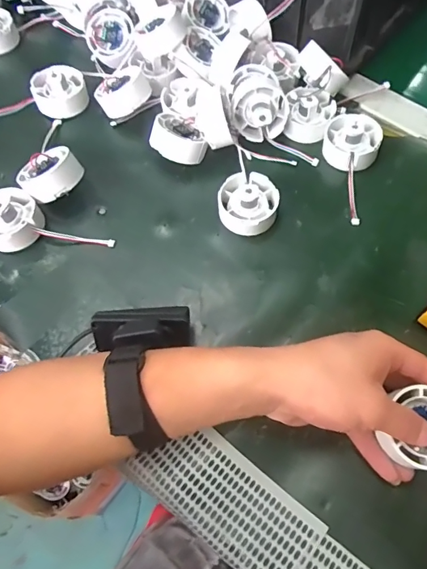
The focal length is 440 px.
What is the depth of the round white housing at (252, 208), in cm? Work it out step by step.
Edge pixels: (252, 171), (252, 236)
Real size ≈ 6.0 cm
Apparent size = 236 − 171 = 65 px
Depth = focal length × real size ÷ apparent size = 440 × 6.0 ÷ 65 = 40.6 cm
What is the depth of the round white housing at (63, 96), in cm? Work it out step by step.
Edge pixels: (30, 92), (88, 92)
Real size ≈ 6.2 cm
Apparent size = 88 − 30 = 58 px
Depth = focal length × real size ÷ apparent size = 440 × 6.2 ÷ 58 = 47.0 cm
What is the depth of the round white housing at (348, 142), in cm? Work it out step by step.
Edge pixels: (323, 138), (383, 138)
Real size ≈ 5.9 cm
Apparent size = 383 − 323 = 60 px
Depth = focal length × real size ÷ apparent size = 440 × 5.9 ÷ 60 = 43.3 cm
